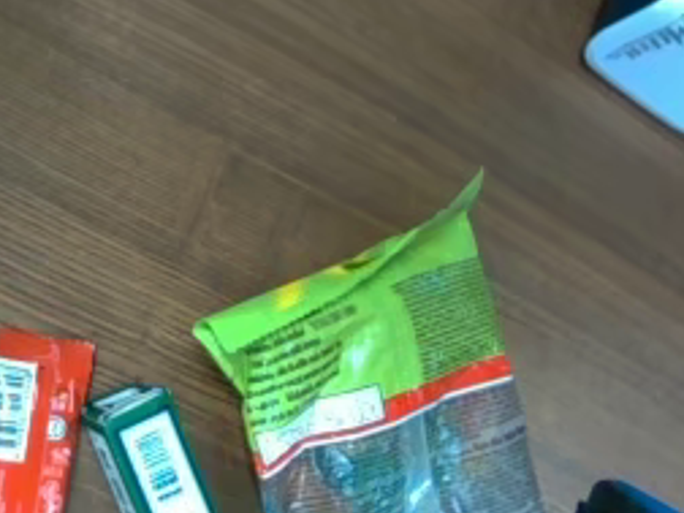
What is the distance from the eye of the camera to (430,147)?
0.386 metres

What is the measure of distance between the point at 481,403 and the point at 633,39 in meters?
0.179

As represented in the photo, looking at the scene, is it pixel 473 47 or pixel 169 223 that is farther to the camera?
pixel 473 47

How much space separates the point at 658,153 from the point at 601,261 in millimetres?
65

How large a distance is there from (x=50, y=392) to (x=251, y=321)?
71mm

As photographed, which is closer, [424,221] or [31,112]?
[31,112]

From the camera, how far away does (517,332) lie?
1.322ft

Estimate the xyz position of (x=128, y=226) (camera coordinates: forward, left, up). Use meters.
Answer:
(0.311, 0.077, 0.011)

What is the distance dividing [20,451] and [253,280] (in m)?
0.109

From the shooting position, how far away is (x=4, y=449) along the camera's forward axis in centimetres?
27.3

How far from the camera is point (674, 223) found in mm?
458

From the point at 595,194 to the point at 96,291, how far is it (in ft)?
0.788

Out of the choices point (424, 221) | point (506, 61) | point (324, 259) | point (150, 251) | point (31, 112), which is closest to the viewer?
point (31, 112)

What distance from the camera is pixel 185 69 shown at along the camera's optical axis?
32.8 centimetres

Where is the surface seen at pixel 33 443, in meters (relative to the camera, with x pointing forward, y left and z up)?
(0.277, 0.100, -0.062)

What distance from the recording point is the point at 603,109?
0.440m

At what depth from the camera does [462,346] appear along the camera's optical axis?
1.122 ft

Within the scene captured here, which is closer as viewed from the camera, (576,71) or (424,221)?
(424,221)

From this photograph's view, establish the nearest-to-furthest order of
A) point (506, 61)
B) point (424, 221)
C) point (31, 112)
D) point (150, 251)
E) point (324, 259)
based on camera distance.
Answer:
point (31, 112) → point (150, 251) → point (324, 259) → point (424, 221) → point (506, 61)

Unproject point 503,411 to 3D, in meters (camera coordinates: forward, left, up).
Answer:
(0.349, -0.057, -0.057)

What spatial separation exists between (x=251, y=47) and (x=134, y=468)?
0.167 meters

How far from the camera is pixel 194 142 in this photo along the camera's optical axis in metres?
0.328

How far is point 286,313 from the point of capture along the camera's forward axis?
30.2 centimetres
